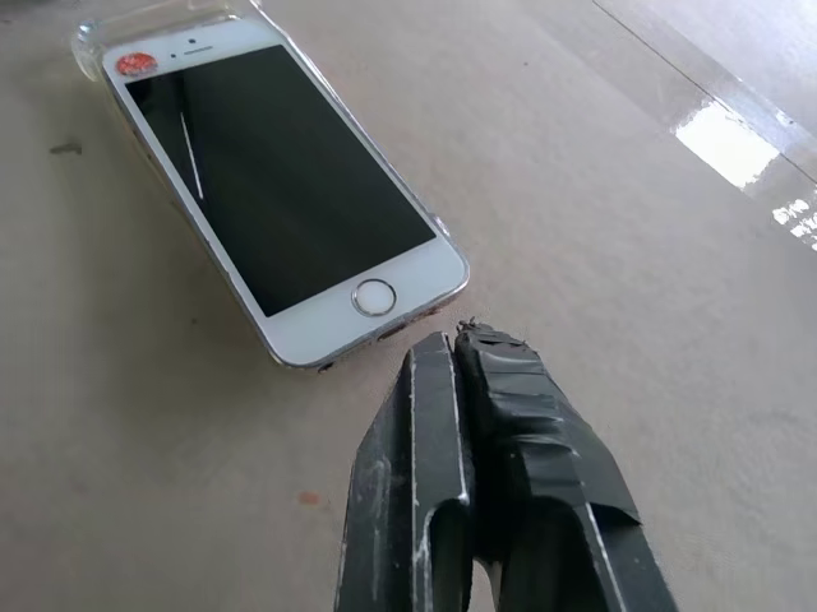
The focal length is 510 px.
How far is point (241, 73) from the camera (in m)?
0.156
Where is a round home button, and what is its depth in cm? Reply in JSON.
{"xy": [373, 298], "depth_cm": 13.1}
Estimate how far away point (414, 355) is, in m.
0.084
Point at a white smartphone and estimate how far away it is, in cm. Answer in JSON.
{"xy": [329, 254], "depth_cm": 13.3}
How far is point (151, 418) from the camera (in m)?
0.118
